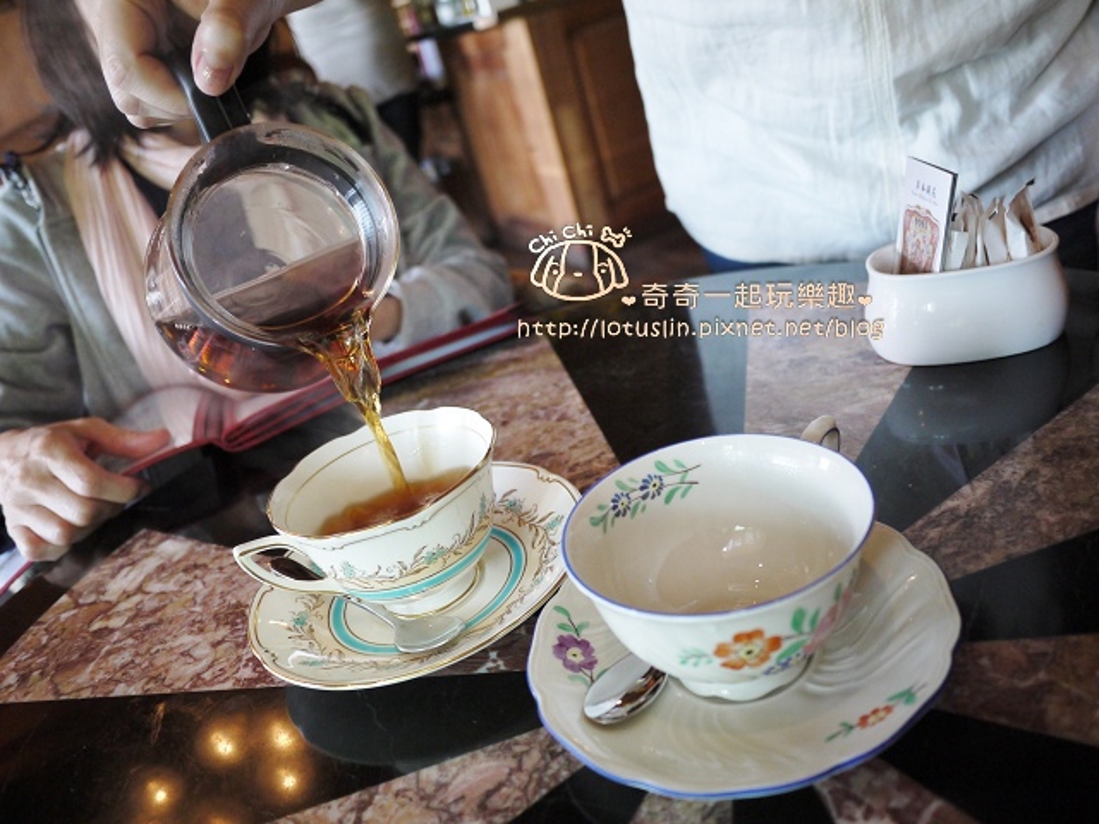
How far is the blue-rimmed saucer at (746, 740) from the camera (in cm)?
31.0
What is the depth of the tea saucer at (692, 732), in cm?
31.0
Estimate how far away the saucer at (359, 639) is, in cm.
38.7
